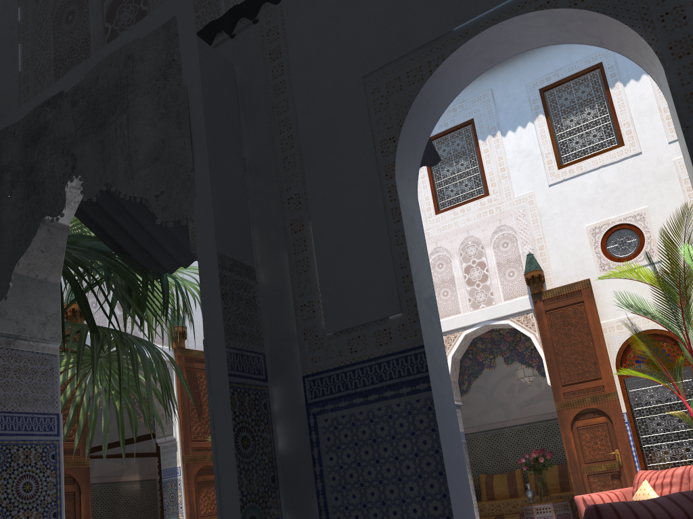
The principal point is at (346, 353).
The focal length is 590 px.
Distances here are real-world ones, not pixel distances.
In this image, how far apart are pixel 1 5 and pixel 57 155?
1649 mm

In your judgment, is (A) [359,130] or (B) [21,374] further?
(B) [21,374]

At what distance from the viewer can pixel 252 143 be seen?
2.09 metres

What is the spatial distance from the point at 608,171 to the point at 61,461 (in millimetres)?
5617

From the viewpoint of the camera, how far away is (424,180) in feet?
22.8

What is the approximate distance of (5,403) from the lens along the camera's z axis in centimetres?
226

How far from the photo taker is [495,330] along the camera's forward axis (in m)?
6.57

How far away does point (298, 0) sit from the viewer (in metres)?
2.04

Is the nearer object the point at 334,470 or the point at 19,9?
the point at 334,470

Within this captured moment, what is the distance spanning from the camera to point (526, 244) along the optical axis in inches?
245

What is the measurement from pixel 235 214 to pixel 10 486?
132 centimetres

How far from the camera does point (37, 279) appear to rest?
2.45 m

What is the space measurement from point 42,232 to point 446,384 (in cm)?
187

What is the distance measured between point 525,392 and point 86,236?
21.3 feet

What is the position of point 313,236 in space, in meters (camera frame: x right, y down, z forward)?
(-0.11, -0.37, 1.88)

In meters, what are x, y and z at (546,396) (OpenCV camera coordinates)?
(2.76, 0.60, 8.17)

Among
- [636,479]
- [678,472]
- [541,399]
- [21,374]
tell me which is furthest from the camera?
[541,399]

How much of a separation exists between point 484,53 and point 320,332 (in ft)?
2.94

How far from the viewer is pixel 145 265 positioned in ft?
10.6

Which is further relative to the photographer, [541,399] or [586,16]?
[541,399]

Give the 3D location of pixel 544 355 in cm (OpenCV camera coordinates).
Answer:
(198, 3, 593)

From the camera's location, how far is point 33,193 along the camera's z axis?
2.22 meters

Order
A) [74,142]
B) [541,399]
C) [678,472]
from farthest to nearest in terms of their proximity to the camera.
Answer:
[541,399], [678,472], [74,142]
